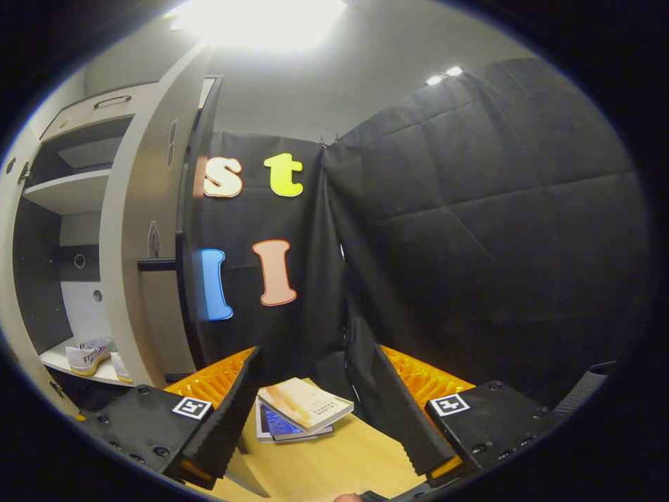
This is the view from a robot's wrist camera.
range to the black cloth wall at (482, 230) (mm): 474
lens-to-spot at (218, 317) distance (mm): 720
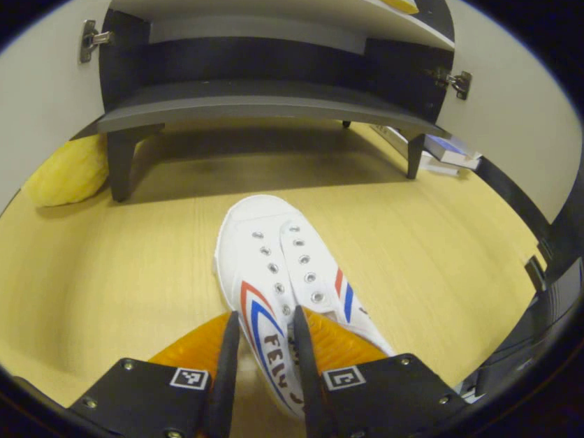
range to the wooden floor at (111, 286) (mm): 153
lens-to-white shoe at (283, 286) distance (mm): 162
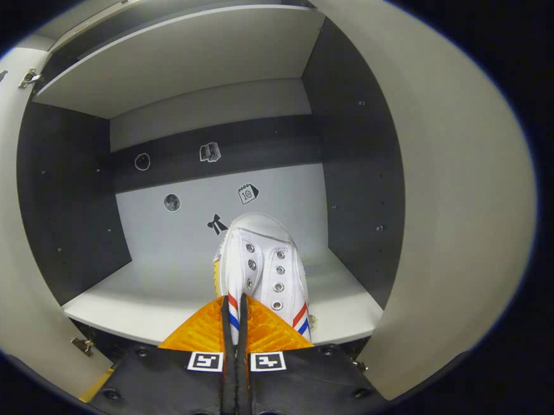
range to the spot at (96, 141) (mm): 289
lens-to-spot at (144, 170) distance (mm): 357
